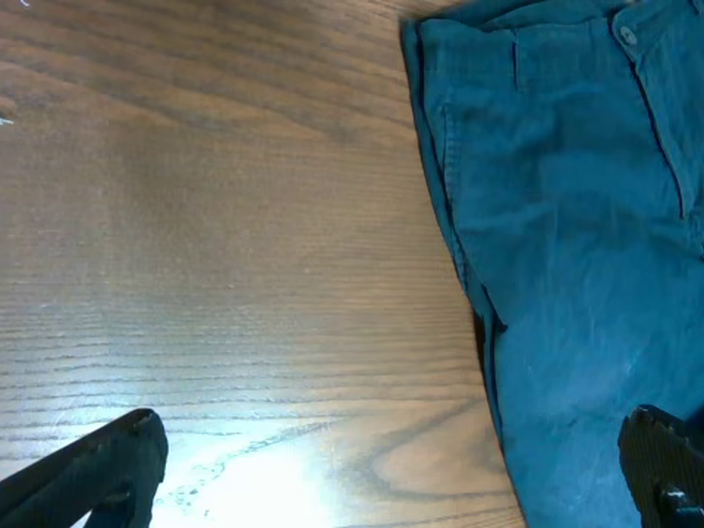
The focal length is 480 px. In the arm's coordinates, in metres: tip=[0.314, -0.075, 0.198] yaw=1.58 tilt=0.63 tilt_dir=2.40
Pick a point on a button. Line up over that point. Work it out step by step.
Button: pixel (629, 37)
Where the gripper would land: (235, 315)
Offset right in the picture: about 0.297 m
Offset up in the picture: about 0.214 m
Picture right, in the arm's axes = (cos(yaw), sin(yaw)) = (cos(1.58), sin(1.58)) = (-0.009, 1.000)
Picture up, in the arm's axes = (-sin(yaw), cos(yaw)) = (-1.000, -0.009)
Move = offset right * picture right + offset up * picture up = 0.297 * (-0.009, 1.000) + 0.214 * (-1.000, -0.009) = (-0.217, 0.295) m
Goal = tip + move = (0.314, -0.075) + (-0.217, 0.295) = (0.097, 0.220) m
Distance to move = sqrt((-0.217)^2 + 0.295^2) = 0.366 m
Lined up before moving (within 0.02 m)? 0.366 >= 0.02, so no
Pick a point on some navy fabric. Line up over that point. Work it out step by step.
Navy fabric: pixel (640, 125)
Where the gripper would land: (235, 315)
Offset right in the picture: about 0.310 m
Offset up in the picture: about 0.145 m
Picture right, in the arm's axes = (cos(yaw), sin(yaw)) = (cos(1.58), sin(1.58)) = (-0.009, 1.000)
Picture up, in the arm's axes = (-sin(yaw), cos(yaw)) = (-1.000, -0.009)
Move = offset right * picture right + offset up * picture up = 0.310 * (-0.009, 1.000) + 0.145 * (-1.000, -0.009) = (-0.148, 0.309) m
Goal = tip + move = (0.314, -0.075) + (-0.148, 0.309) = (0.166, 0.234) m
Distance to move = sqrt((-0.148)^2 + 0.309^2) = 0.343 m
Lined up before moving (within 0.02 m)? 0.343 >= 0.02, so no
